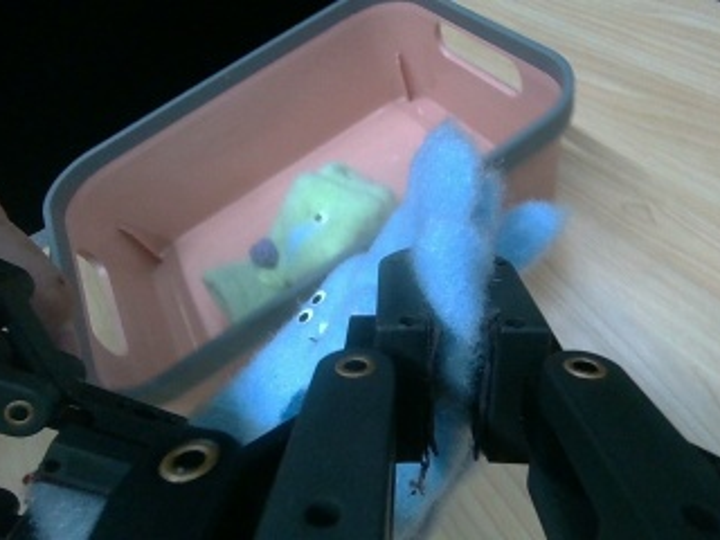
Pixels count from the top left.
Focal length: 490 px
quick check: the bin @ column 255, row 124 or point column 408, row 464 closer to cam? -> point column 408, row 464
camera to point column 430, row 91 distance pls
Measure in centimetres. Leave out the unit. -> 36.2
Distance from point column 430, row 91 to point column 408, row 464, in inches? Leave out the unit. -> 12.9
